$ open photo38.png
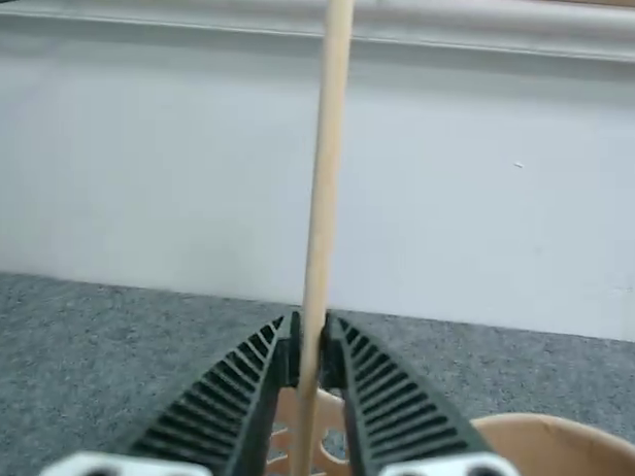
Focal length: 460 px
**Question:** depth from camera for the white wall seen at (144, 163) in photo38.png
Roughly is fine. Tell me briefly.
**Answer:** Estimated at 395mm.

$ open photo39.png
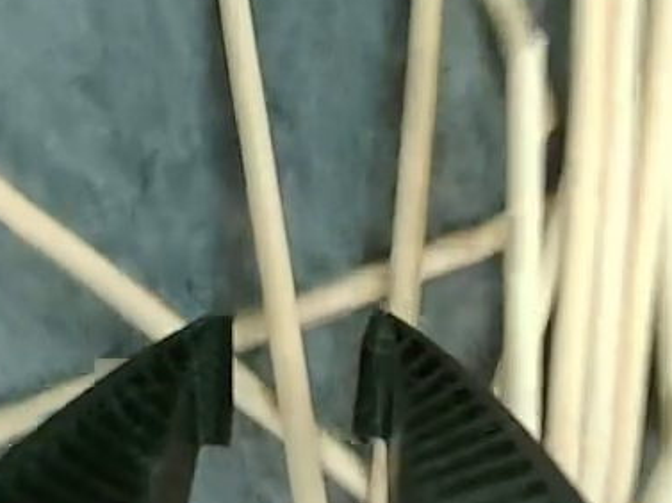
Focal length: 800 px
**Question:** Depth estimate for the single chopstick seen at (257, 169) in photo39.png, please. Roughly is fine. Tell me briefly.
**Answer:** Approximately 143mm.

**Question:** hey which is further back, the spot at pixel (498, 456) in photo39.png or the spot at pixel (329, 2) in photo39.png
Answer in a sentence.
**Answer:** The farther one is the spot at pixel (329, 2) in photo39.png.

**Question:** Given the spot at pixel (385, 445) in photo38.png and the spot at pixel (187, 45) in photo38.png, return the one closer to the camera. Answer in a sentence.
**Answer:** The spot at pixel (385, 445) in photo38.png is nearer the lens.

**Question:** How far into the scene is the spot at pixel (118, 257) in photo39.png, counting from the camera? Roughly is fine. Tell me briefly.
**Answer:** About 145mm from the camera.

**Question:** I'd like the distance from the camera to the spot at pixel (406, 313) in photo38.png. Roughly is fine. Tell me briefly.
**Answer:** Looks like 436mm.

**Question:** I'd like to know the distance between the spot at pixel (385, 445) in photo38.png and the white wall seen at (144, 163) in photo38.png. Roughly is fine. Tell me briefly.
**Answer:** Somewhere around 364mm.

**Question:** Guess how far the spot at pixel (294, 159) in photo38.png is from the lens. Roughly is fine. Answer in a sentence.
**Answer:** Its depth is about 375mm.

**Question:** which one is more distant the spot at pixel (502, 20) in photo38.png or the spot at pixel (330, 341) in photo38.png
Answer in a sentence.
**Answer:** That would be the spot at pixel (502, 20) in photo38.png.

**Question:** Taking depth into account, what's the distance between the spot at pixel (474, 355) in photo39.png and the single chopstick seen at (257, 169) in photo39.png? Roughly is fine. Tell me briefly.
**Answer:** Close to 52mm.

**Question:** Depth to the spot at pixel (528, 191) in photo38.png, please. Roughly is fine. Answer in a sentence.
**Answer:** Its depth is about 362mm.

